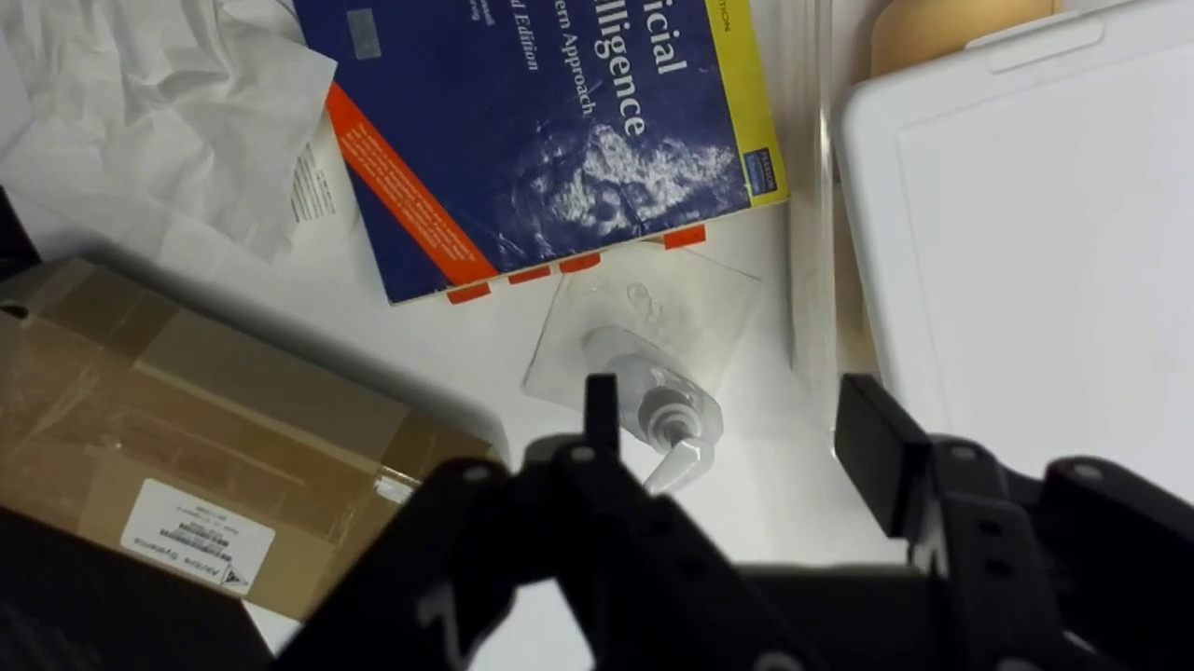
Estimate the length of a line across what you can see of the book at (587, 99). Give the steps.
Actual size ~ 24.1 cm
Edge pixels: (342, 152), (760, 63)
Size in the image = sqrt((760 - 342)**2 + (152 - 63)**2) = 427 px
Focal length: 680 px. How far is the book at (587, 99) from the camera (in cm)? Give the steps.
Depth = focal length * actual size / size in the image = 680 * 24.1 / 427 = 38.4 cm
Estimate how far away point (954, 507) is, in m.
0.100
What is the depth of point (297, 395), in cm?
39.2
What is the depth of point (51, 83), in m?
0.385
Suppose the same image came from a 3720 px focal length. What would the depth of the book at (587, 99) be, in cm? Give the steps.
Depth = focal length * actual size / size in the image = 3720 * 24.1 / 427 = 210.0 cm
